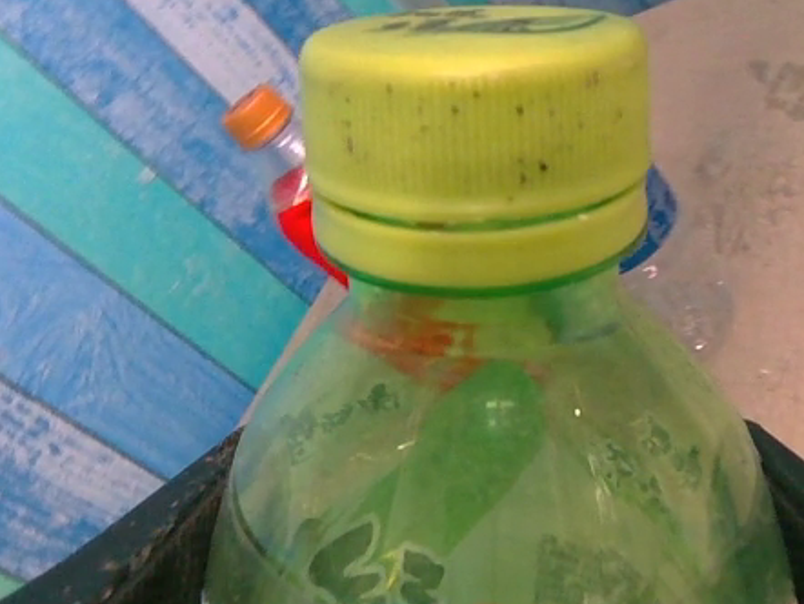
In the camera view, does sliding the orange cap at (255, 120) away from the yellow-green cap at (473, 131) mean moving it left or right?
left
Suppose the green bottle at (493, 463) and the orange cap at (255, 120) were aligned directly in front of the lens, one behind the other. Which would be hidden, the orange cap at (255, 120) or the green bottle at (493, 463)?
the orange cap
Is the green bottle at (493, 463)'s center x pixel coordinate greater than the orange cap at (255, 120)'s?
yes
